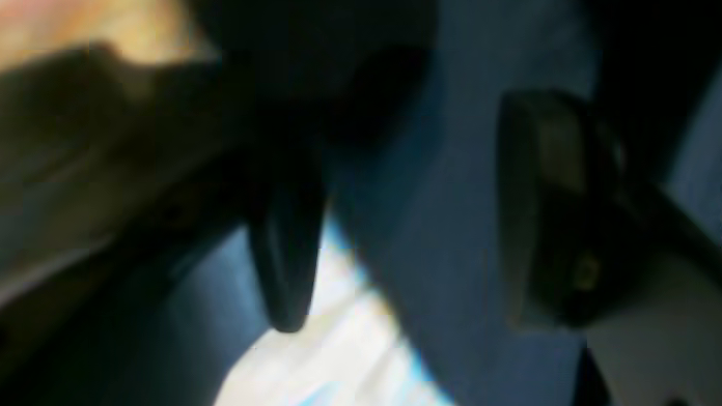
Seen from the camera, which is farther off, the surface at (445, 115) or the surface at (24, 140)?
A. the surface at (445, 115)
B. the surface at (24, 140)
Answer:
A
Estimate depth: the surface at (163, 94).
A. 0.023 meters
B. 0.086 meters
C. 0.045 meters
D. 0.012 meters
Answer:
B
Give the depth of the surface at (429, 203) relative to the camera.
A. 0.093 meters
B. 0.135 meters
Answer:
B
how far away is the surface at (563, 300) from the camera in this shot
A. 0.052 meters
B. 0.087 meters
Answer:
B
